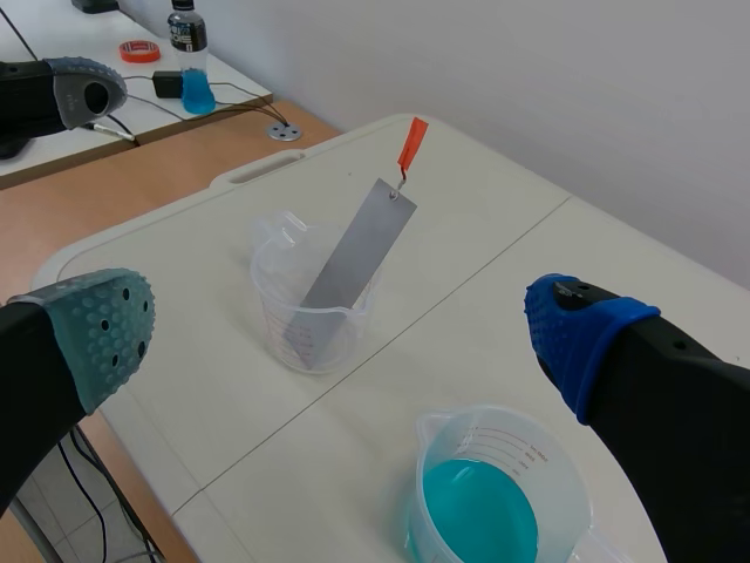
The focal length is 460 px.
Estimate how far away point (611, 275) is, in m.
0.482
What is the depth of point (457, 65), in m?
0.745
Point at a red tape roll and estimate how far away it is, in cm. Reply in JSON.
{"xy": [138, 49], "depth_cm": 112.3}
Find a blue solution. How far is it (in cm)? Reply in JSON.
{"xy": [486, 499], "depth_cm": 29.3}
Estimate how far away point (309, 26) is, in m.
0.923
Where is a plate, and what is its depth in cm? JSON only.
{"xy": [354, 246], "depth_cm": 34.3}
